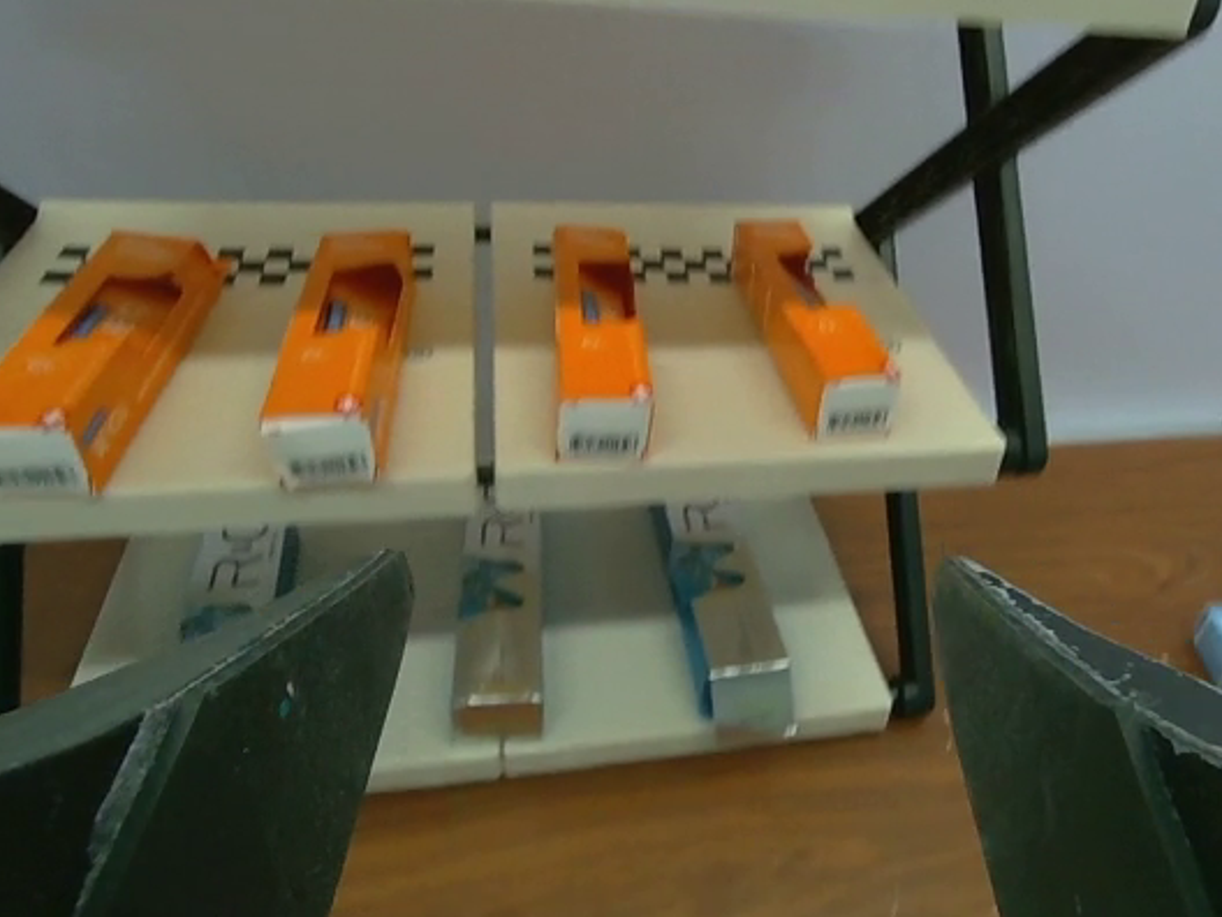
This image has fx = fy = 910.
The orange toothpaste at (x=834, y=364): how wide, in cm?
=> 4.4 cm
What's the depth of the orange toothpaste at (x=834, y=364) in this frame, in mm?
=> 390 mm
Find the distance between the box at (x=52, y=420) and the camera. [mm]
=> 308 mm
